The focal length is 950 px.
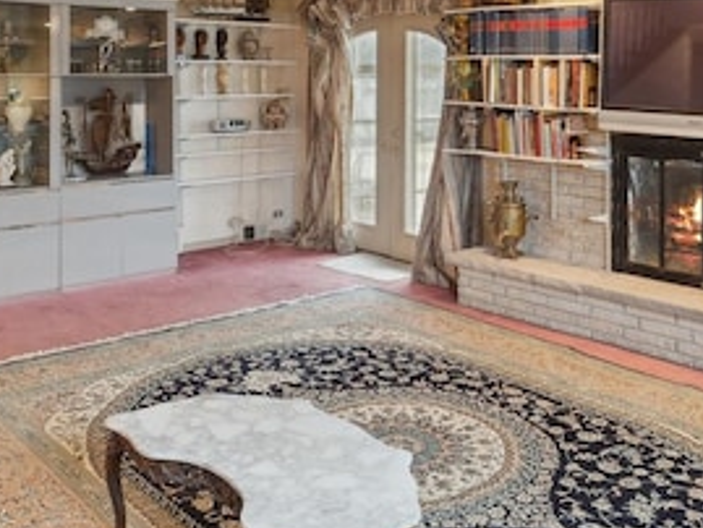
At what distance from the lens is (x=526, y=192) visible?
6662 mm

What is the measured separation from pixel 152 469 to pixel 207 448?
0.17 meters

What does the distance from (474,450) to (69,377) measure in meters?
2.22

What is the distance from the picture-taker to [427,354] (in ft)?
17.4

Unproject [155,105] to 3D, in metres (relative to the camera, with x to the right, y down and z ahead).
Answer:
(-1.53, -1.24, 7.66)

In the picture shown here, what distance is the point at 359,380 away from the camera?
15.9 ft

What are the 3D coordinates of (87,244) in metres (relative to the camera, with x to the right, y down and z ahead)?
(-1.92, -0.14, 7.16)

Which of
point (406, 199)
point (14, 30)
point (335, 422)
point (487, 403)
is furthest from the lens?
point (406, 199)

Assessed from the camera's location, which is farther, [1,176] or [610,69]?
[1,176]

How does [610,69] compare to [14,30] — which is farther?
[14,30]

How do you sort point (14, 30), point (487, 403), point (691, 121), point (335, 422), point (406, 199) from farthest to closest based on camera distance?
1. point (406, 199)
2. point (14, 30)
3. point (691, 121)
4. point (487, 403)
5. point (335, 422)

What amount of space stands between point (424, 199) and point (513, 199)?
1165 mm

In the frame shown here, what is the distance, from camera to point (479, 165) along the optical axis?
277 inches

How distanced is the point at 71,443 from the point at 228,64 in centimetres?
483

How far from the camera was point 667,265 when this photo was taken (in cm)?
573

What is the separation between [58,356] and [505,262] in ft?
9.41

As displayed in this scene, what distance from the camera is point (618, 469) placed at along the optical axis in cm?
372

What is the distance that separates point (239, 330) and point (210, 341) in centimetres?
27

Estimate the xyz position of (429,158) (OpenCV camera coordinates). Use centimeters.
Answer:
(65, -86, 777)

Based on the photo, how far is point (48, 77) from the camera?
692cm

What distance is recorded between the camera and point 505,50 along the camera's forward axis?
6391 millimetres

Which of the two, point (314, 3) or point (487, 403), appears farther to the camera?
point (314, 3)

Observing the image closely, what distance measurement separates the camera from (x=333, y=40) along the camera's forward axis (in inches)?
325
